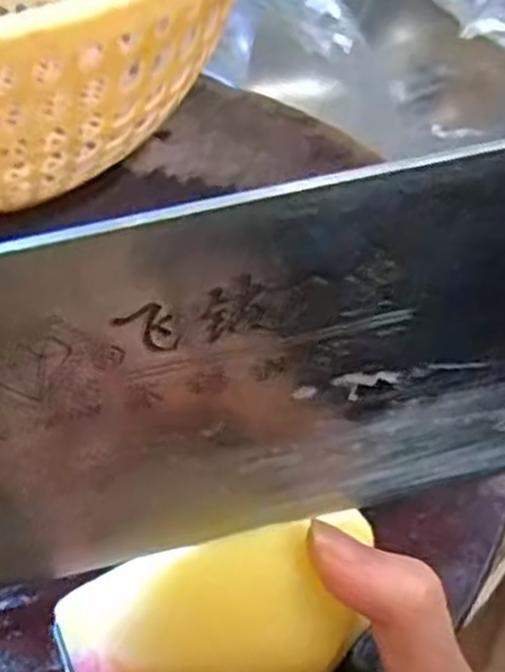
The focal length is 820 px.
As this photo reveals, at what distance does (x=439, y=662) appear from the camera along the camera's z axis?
0.181 m

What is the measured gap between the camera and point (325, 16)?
16.78 inches

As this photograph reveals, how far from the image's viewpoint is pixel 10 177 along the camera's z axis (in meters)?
0.272

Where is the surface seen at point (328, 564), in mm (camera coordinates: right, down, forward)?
(16, 50, 176)

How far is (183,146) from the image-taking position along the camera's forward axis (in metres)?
0.354

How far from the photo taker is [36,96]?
247 mm

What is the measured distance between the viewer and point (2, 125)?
0.814 feet

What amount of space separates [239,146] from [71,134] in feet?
0.340

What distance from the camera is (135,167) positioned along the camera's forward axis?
1.123 feet

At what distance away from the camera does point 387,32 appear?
2.921ft

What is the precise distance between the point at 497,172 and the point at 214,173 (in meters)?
0.223

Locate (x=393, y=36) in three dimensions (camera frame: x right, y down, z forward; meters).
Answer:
(0.131, -0.289, 0.892)

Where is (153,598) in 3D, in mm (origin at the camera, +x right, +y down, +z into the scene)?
(-22, 60, 177)

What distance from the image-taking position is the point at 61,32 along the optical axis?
0.721 ft
